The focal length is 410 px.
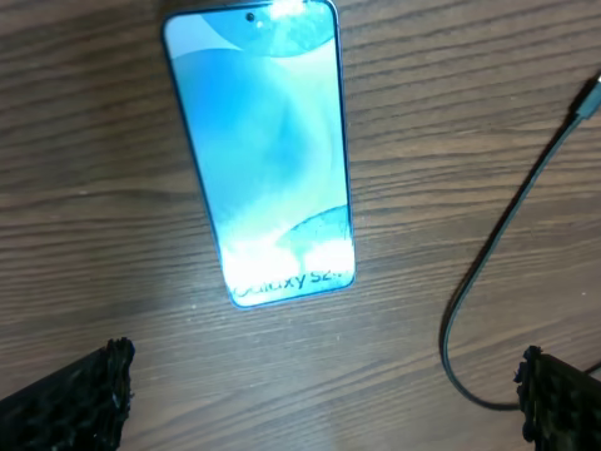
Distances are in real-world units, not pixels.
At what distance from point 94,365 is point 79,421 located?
0.42 inches

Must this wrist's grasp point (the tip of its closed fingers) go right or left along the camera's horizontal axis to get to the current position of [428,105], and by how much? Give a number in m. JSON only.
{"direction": "right", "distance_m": 0.061}

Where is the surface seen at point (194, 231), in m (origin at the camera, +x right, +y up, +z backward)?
(-0.057, -0.003, -0.225)

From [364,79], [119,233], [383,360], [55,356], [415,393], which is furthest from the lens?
[415,393]

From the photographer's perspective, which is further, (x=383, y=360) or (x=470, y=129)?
(x=383, y=360)

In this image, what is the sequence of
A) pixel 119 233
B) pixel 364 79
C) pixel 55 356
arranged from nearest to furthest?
pixel 364 79
pixel 119 233
pixel 55 356

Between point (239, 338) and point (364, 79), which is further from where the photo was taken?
point (239, 338)

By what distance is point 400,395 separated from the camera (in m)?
0.320

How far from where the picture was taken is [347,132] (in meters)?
0.211

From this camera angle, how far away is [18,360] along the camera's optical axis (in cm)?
24.7

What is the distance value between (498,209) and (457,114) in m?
0.073

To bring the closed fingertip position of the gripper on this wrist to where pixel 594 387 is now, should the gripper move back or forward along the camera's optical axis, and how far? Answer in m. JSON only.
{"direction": "back", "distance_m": 0.026}

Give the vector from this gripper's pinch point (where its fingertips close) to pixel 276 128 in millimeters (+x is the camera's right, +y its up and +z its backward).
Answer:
(-18, 80, -101)

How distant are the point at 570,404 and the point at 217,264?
0.628 ft

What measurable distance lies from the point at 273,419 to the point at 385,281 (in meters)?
0.141

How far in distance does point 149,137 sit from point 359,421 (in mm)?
267

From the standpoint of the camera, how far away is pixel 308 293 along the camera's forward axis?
246 millimetres

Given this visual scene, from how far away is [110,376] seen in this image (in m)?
0.092

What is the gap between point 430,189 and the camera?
234 millimetres

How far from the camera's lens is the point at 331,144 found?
0.204 meters

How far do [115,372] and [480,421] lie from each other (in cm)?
36.2

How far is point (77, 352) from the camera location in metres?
0.251

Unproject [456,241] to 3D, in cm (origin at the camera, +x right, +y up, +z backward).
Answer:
(10.0, -1.0, -25.5)

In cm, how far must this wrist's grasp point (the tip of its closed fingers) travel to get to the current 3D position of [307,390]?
22.2

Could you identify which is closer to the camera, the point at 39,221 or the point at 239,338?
the point at 39,221

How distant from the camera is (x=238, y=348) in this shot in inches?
10.61

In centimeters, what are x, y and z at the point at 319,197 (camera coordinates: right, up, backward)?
(1.1, 1.5, -21.7)
